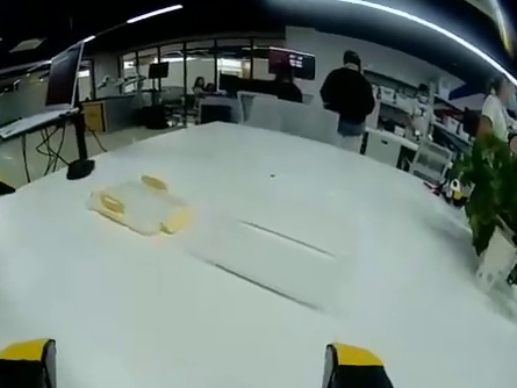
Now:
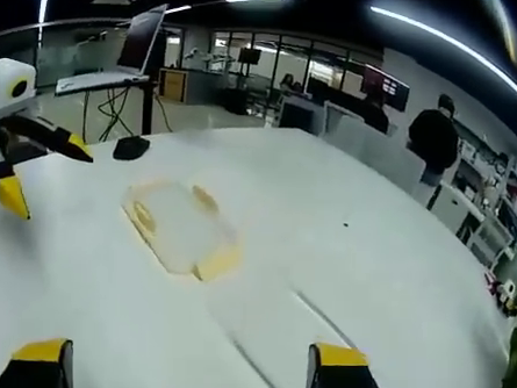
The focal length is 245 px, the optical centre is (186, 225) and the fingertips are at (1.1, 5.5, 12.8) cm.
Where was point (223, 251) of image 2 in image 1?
[179, 213]
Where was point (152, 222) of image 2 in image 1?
[121, 205]
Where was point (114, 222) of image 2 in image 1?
[84, 220]
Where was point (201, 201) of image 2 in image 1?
[151, 186]
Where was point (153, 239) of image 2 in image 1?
[123, 217]
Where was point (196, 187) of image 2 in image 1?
[145, 177]
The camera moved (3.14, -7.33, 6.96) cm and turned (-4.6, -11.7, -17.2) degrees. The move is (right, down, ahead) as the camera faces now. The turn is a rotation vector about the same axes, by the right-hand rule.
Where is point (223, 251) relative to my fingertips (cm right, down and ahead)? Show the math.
Same point in image 1: (179, 213)
Lens distortion: small
With the camera's turn undone = (179, 213) rotated by (4.6, 11.7, 17.2) degrees = (236, 199)
Parallax in y = 199 - 251 = -52 px
Pixels from centre = 199 - 225 = -26 px
Depth = (focal length * move down - pixels from centre * move ahead) / parallax = (245 * (-7.33) - (-26) * 6.96) / (-52) = (-1795.85 - (-180.96)) / (-52) = -1614.89 / (-52) = 31.1 cm
Right of the camera = (x - centre x) * depth / focal length = (223 - 186) * 31.1 / 245 = 4.7 cm
Down from the camera = (y - centre y) * depth / focal length = (251 - 225) * 31.1 / 245 = 3.3 cm
Offset = (right, down, depth) - fingertips = (4.7, 3.3, 31.1) - (1.1, 5.5, 12.8) = (3.6, -2.2, 18.3) cm
Between the fingers? no
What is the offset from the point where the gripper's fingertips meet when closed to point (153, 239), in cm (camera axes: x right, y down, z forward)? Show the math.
Same point in image 1: (123, 217)
Lens distortion: small
With the camera's turn undone = (123, 217) rotated by (4.6, 11.7, 17.2) degrees = (181, 187)
Parallax in y = 187 - 239 = -52 px
Pixels from centre = 187 - 225 = -38 px
Depth = (focal length * move down - pixels from centre * move ahead) / parallax = (245 * (-7.33) - (-38) * 6.96) / (-52) = (-1795.85 - (-264.48)) / (-52) = -1531.37 / (-52) = 29.4 cm
Right of the camera = (x - centre x) * depth / focal length = (153 - 186) * 29.4 / 245 = -4.0 cm
Down from the camera = (y - centre y) * depth / focal length = (239 - 225) * 29.4 / 245 = 1.7 cm
Offset = (right, down, depth) - fingertips = (-4.0, 1.7, 29.4) - (1.1, 5.5, 12.8) = (-5.1, -3.8, 16.6) cm
Between the fingers? no
